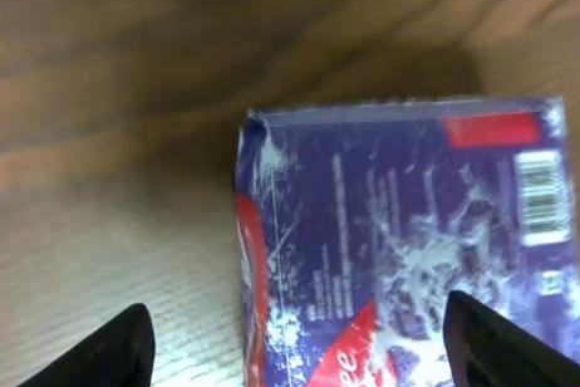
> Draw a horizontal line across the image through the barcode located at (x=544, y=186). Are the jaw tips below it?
Yes.
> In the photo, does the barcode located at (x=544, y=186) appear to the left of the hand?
no
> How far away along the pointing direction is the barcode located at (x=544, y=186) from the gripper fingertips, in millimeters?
Approx. 59 millimeters.
